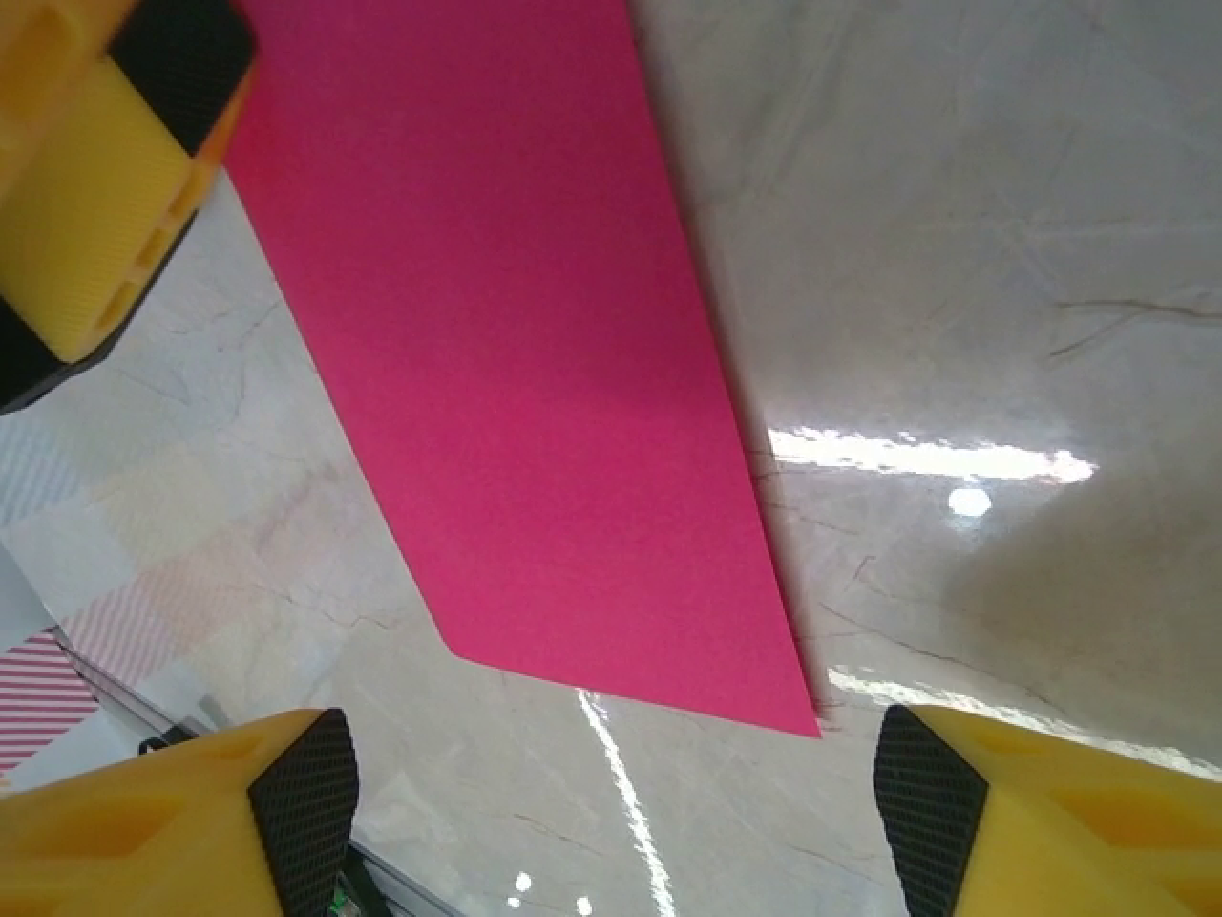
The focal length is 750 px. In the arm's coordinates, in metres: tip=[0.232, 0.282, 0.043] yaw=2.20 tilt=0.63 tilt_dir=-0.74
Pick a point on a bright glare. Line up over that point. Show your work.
Bright glare: at (795, 447)
Where the gripper would land: (737, 593)
Offset right in the image ≈ 0.005 m
Offset up in the image ≈ 0.027 m
Image right, in the arm's axes = (cos(yaw), sin(yaw)) = (cos(2.20), sin(2.20)) = (-0.589, 0.808)
Image up, in the arm's axes = (-sin(yaw), cos(yaw)) = (-0.808, -0.589)
Move = offset right × image right + offset up × image up = 0.005 × (-0.589, 0.808) + 0.027 × (-0.808, -0.589) = (-0.025, -0.012) m
New position = tip + move = (0.232, 0.282) + (-0.025, -0.012) = (0.207, 0.270) m
Distance to move = √((-0.025)² + (-0.012)²) = 0.028 m
Lined up before the move (within 0.02 m)? 0.028 ≥ 0.02, so no
